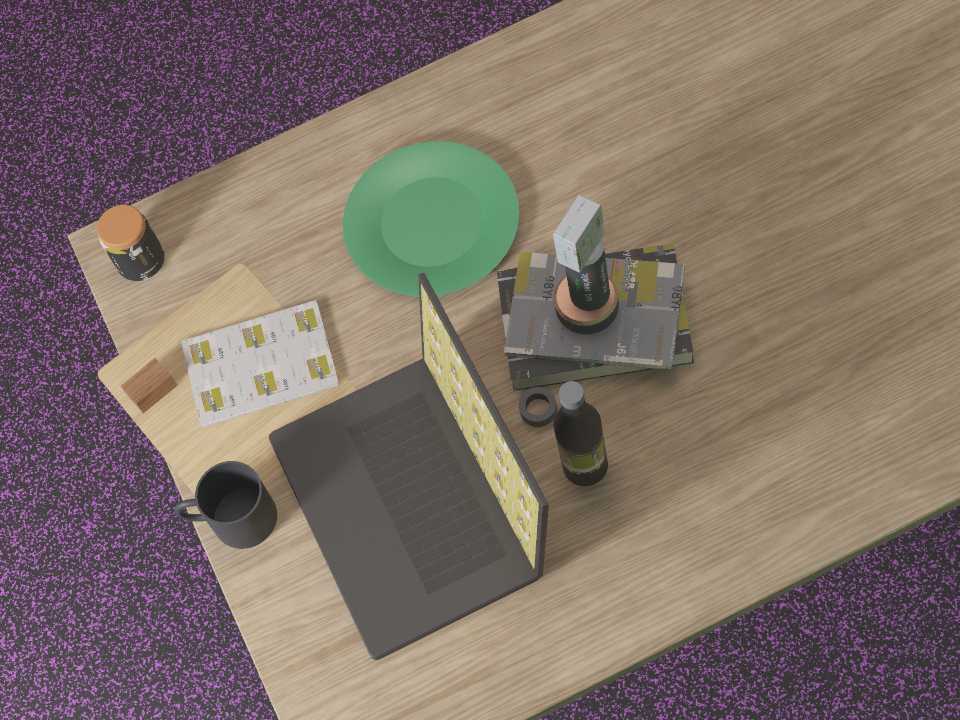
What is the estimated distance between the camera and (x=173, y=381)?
8.506 ft

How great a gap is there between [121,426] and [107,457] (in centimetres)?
6.7

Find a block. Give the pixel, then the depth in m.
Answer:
[149, 385], 2.576 m

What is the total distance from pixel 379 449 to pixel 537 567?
28.2cm

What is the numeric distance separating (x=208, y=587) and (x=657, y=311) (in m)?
1.28

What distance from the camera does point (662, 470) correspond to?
2.46 meters

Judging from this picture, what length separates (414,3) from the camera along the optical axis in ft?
12.95

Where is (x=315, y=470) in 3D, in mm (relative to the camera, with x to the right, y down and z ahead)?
(-219, 147, 2513)

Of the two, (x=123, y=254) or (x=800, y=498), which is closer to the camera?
(x=800, y=498)

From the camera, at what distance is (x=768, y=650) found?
3.26 metres

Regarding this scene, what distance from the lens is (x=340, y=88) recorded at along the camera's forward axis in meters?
3.88

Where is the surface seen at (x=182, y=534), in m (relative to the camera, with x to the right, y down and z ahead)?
(-0.551, 0.323, 3.494)

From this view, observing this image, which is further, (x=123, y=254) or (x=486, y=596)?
(x=123, y=254)

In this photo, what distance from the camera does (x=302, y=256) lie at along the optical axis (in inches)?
105.18

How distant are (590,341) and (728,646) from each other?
0.97 m

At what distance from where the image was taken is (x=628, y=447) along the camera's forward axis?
2485 mm

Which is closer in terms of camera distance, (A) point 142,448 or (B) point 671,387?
(B) point 671,387

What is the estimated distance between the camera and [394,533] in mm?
2460
